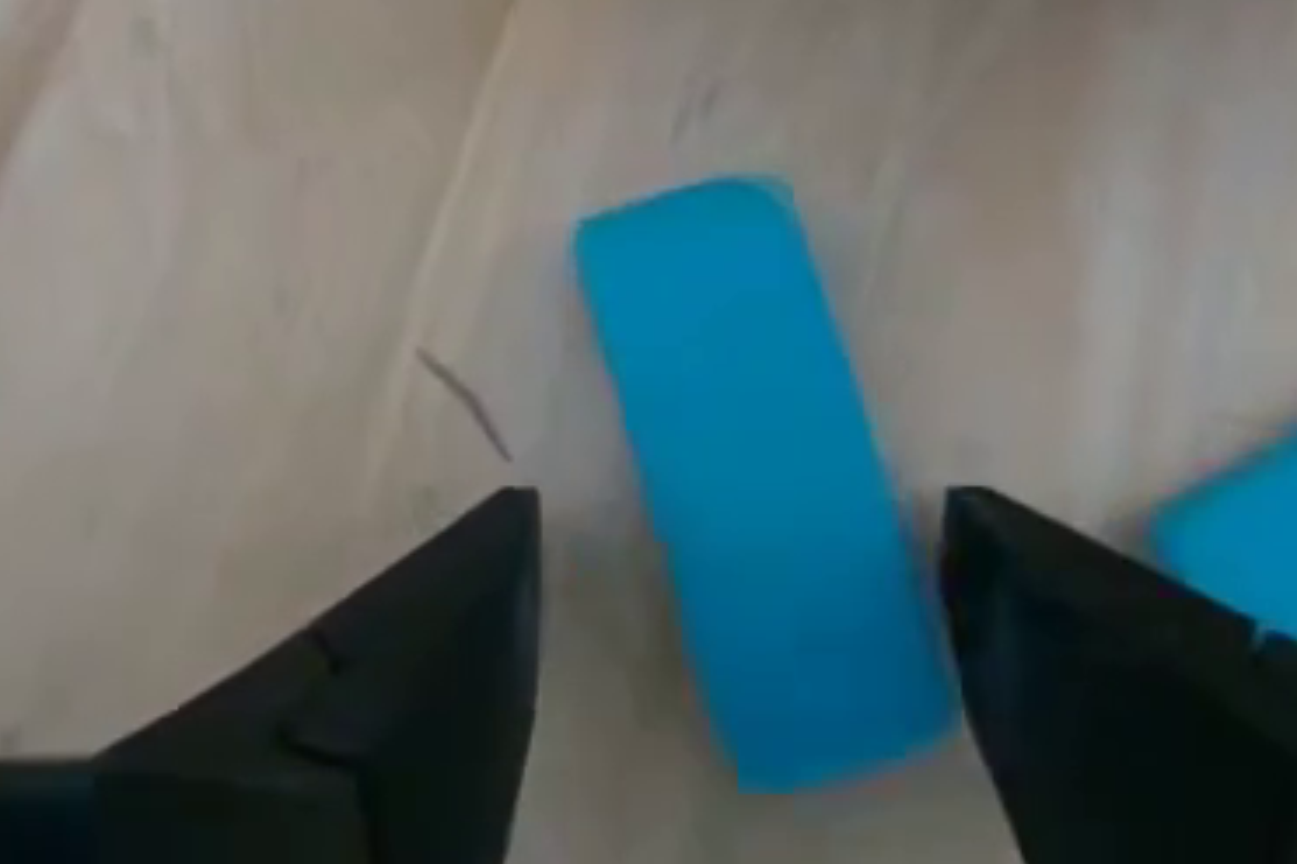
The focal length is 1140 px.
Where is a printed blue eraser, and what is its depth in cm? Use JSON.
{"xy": [809, 617], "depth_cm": 9.9}
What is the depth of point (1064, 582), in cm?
8.2
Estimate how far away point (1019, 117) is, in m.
0.120
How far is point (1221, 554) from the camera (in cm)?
10.3
